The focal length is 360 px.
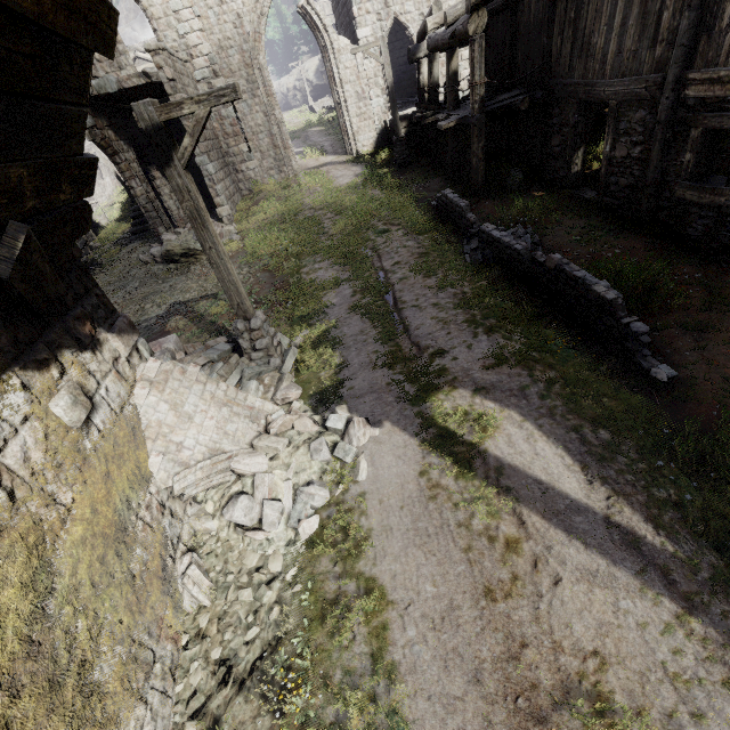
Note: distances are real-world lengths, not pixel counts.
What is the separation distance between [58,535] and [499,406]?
17.3ft

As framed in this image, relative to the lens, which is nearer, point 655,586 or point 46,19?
point 46,19

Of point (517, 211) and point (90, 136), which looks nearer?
point (517, 211)

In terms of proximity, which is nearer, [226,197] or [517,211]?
[517,211]

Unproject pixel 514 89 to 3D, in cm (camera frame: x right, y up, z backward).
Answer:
(498, 914, -1212)

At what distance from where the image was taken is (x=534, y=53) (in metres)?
11.0

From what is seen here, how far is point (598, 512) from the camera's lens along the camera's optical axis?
4016mm

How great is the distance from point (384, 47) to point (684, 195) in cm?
1352

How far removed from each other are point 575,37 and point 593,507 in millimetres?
11595

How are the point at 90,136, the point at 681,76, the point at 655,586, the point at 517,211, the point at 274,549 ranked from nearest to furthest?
the point at 655,586, the point at 274,549, the point at 681,76, the point at 517,211, the point at 90,136

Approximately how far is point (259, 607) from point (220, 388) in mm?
3164

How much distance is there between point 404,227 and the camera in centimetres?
1170

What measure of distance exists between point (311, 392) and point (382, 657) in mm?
4176

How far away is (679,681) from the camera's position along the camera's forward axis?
2967mm

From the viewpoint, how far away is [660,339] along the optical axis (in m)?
5.89

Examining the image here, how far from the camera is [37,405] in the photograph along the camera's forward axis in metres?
3.41

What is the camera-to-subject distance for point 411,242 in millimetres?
10727

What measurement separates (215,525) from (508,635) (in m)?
3.93

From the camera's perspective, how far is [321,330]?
8008 mm

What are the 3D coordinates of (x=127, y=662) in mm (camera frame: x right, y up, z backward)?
(-2204, -2754, -3383)

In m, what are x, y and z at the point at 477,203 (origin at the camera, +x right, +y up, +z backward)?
(3.72, 5.34, -12.07)

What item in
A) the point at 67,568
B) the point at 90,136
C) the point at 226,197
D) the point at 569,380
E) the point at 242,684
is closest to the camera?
the point at 67,568

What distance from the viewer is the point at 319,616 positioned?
3998 mm
